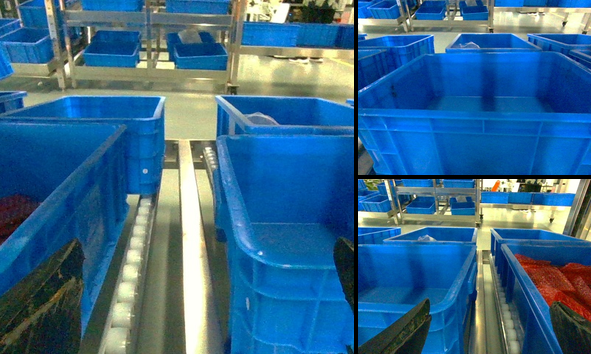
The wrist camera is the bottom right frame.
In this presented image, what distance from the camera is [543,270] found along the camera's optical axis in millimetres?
458

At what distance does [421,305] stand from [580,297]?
418 millimetres

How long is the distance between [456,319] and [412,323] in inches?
5.54

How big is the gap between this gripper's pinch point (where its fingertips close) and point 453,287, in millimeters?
122

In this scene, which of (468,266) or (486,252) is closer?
(468,266)

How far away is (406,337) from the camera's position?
7.0 centimetres

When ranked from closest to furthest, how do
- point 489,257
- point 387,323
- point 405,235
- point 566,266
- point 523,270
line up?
1. point 387,323
2. point 523,270
3. point 566,266
4. point 405,235
5. point 489,257

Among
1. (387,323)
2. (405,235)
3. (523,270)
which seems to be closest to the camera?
(387,323)

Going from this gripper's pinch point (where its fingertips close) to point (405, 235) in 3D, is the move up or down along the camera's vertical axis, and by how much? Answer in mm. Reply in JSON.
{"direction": "up", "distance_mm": 189}

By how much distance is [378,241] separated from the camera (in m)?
0.794

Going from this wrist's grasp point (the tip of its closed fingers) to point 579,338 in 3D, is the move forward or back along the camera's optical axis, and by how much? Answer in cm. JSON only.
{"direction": "back", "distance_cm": 2.8}

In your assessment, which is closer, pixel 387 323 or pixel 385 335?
pixel 385 335

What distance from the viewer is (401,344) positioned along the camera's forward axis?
0.215 ft

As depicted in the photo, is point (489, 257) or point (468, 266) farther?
point (489, 257)

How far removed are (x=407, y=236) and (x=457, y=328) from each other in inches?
25.29

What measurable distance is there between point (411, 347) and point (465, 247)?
39.7 centimetres

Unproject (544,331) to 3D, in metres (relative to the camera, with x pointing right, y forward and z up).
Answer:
(0.078, 0.170, -0.072)

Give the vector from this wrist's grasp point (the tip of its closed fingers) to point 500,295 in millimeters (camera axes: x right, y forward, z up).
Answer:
(77, 434, -72)

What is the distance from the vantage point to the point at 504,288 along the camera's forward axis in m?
0.555

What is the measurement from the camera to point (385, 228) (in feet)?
3.255

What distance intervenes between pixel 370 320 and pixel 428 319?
130 mm

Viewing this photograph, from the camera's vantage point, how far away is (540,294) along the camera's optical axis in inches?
8.57

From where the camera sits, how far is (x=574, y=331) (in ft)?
0.251

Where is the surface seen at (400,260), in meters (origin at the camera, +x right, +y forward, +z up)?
(-0.257, 0.491, 0.033)

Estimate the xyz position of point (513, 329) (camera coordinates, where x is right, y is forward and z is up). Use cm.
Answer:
(9.6, 38.5, -15.8)

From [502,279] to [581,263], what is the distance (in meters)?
0.312

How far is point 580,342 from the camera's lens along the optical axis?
7.3 cm
